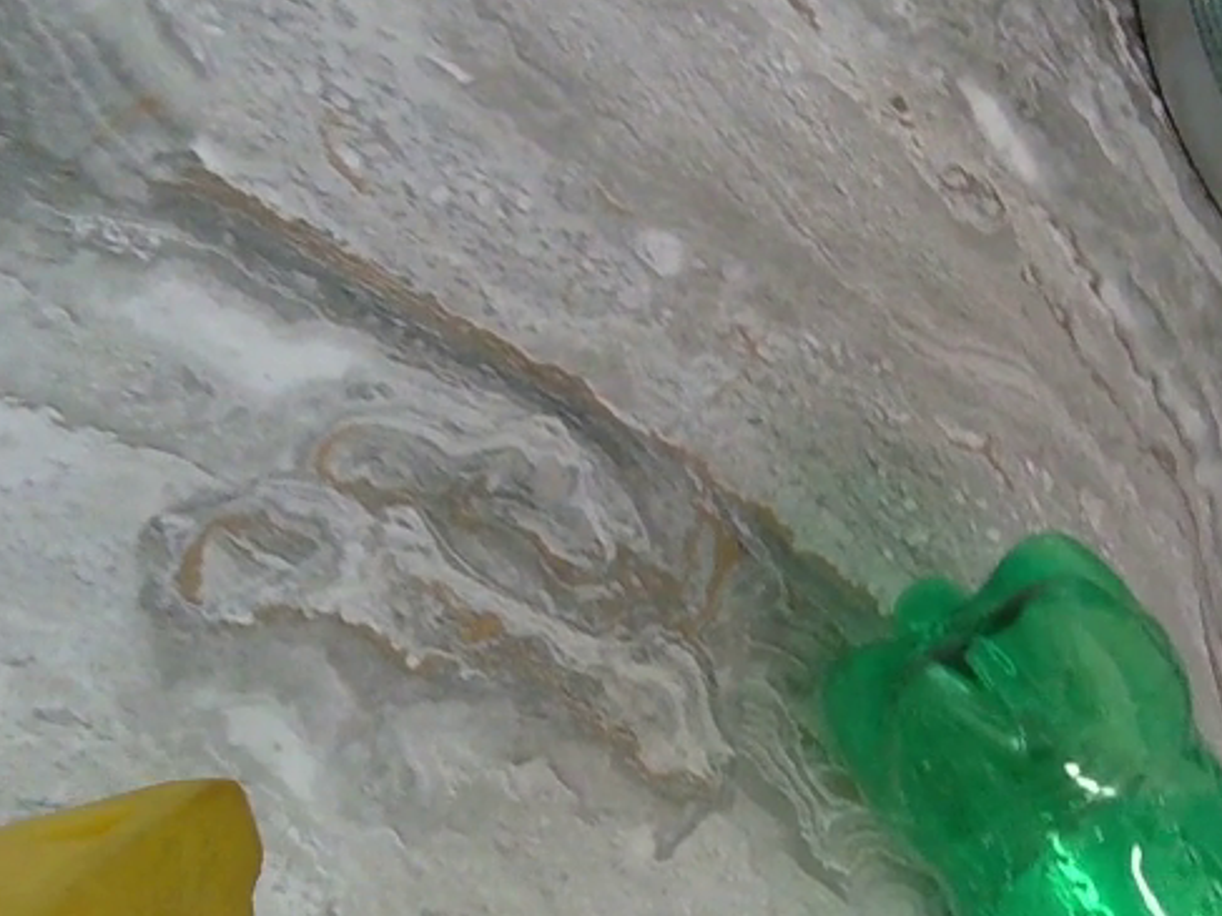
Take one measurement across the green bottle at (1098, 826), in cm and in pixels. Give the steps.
True span ≈ 5.2 cm
Endpoints: (950, 901), (1219, 766)
Span in the image = √((1219 - 950)² + (901 - 766)²) = 301 px
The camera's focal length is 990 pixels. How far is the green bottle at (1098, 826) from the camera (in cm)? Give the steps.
Distance from the camera = focal length · true span / span in the image = 990 · 5.2 / 301 = 17.1 cm
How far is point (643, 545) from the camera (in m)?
0.19
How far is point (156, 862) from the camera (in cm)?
8.0
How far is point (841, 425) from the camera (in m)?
0.21
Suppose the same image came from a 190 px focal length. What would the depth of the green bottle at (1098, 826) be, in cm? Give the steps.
Distance from the camera = focal length · true span / span in the image = 190 · 5.2 / 301 = 3.3 cm
